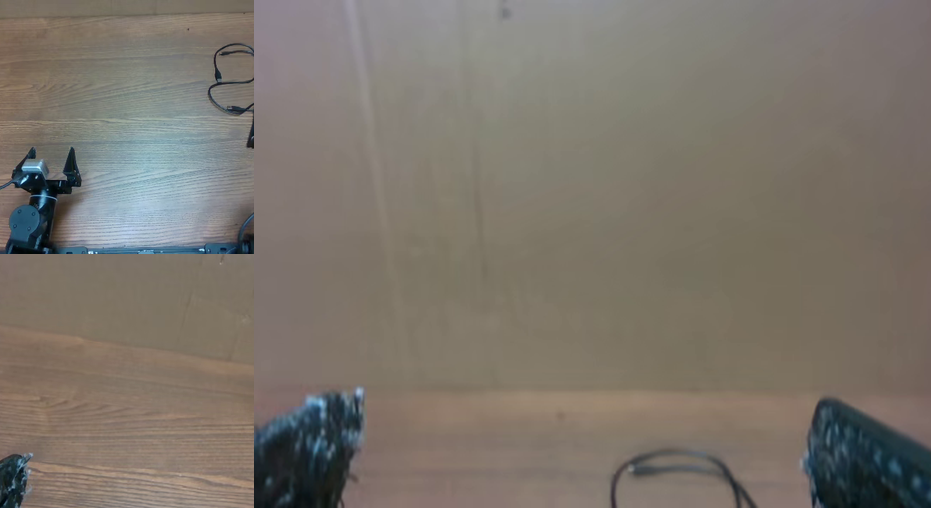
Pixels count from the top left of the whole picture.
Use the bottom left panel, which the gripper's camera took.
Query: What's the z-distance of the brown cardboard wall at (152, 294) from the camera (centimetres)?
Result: 57
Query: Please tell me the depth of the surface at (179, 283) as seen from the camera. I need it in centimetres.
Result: 55
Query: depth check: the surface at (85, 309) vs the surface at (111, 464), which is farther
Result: surface at (85, 309)
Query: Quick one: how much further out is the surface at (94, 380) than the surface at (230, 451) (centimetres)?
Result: 11
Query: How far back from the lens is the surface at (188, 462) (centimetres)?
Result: 32
